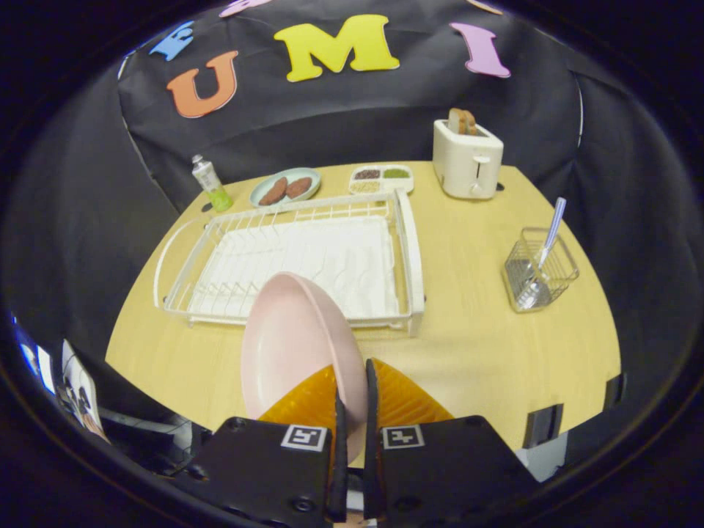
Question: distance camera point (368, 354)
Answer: 28.8 centimetres

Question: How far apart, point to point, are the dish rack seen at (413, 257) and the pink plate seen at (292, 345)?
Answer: 17.3 centimetres

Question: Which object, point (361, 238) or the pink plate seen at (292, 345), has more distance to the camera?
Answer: Point (361, 238)

